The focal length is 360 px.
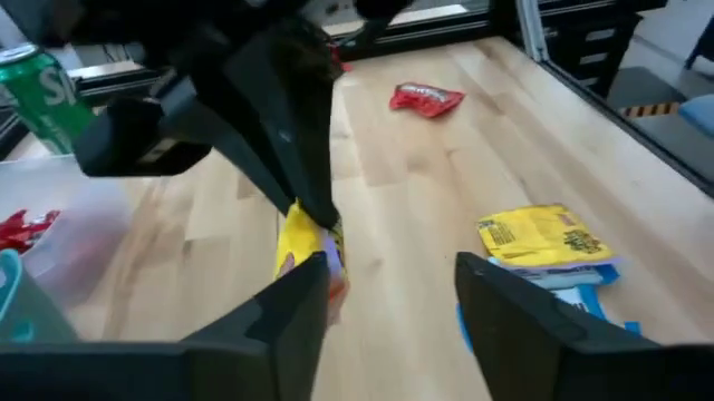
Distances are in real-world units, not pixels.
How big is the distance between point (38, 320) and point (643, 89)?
257.5 cm

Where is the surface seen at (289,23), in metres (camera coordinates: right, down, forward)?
(-0.027, -0.070, 0.140)

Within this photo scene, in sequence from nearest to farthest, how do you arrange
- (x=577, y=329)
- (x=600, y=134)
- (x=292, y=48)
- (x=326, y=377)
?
1. (x=577, y=329)
2. (x=292, y=48)
3. (x=326, y=377)
4. (x=600, y=134)

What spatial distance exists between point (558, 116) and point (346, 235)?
0.931 ft

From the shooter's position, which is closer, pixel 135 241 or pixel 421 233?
pixel 421 233

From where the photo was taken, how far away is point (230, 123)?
0.498ft

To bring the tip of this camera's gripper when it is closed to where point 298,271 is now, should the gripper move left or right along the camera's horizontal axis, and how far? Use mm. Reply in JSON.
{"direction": "left", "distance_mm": 26}

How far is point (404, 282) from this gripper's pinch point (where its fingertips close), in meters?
0.169

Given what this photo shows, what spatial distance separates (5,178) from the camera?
34.3cm

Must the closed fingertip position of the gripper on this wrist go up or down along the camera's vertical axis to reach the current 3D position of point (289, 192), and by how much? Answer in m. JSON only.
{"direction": "up", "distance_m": 0.024}

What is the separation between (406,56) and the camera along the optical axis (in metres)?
0.564

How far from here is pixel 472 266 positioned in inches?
3.66

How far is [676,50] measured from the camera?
2233 millimetres

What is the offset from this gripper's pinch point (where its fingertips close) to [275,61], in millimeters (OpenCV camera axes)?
(-43, -74, 29)

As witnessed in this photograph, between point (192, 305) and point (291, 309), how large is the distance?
0.243 m

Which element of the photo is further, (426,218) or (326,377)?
(426,218)

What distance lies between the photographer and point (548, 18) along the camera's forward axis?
57.3 centimetres

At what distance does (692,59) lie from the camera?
2.093 meters

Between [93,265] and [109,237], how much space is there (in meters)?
0.031

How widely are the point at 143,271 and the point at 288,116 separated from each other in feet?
0.796

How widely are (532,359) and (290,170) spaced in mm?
112

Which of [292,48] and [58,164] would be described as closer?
[292,48]

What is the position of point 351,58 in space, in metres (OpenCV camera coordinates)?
(-0.013, -0.229, 0.567)

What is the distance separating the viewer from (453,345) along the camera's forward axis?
23.4 centimetres

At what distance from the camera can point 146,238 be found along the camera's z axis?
333mm

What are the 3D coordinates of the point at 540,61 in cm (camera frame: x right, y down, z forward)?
(25.3, -20.0, 50.4)

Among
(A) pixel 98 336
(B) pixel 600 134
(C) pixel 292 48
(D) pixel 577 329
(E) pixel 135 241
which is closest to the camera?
(D) pixel 577 329
